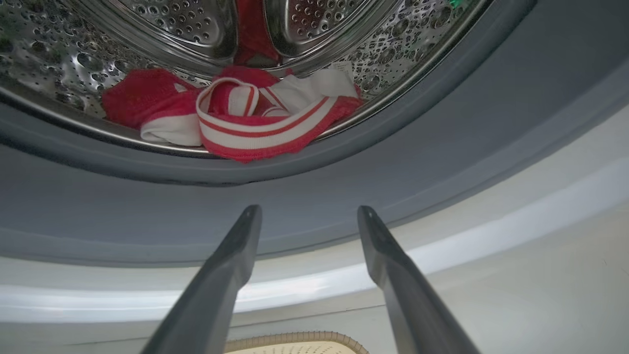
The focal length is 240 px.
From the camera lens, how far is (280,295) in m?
0.19

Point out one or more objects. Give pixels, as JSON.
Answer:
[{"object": "grey seal", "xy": [442, 147]}, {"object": "red clothes", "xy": [255, 128]}]

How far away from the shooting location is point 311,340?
255mm

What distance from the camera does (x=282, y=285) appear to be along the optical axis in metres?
0.18
